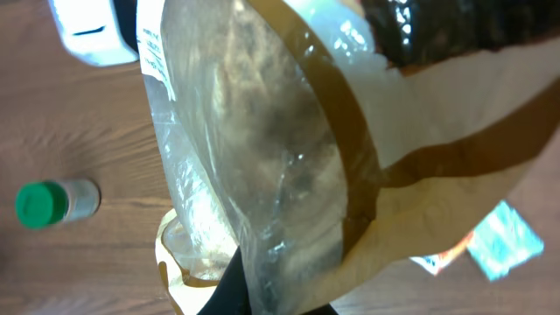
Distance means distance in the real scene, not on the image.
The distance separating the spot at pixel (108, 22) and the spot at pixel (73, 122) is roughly 195mm.
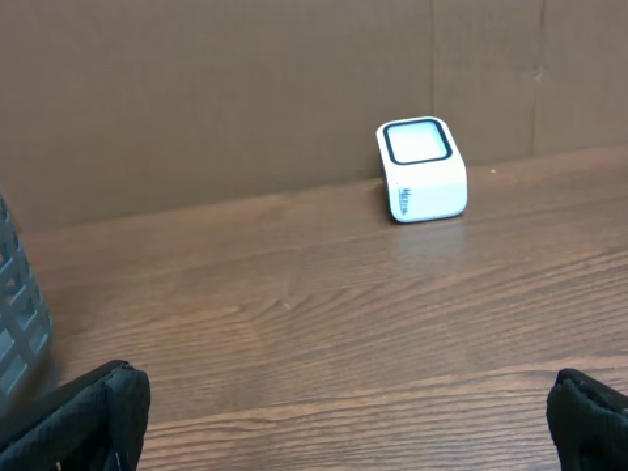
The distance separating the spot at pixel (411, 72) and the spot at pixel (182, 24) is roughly 295mm.
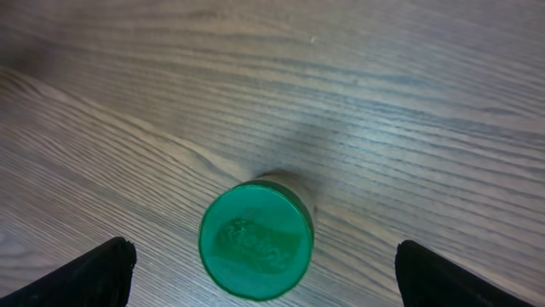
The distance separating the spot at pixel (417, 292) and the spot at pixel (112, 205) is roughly 265mm.
